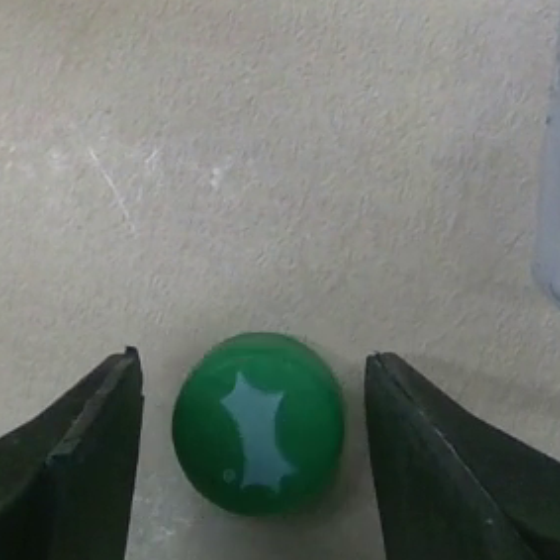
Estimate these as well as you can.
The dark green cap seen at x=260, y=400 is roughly 29 millimetres across.
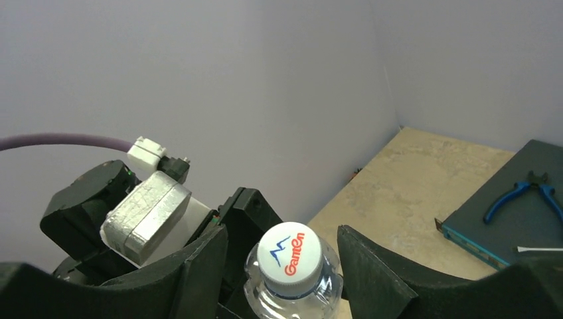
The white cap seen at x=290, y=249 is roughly 31 millimetres across.
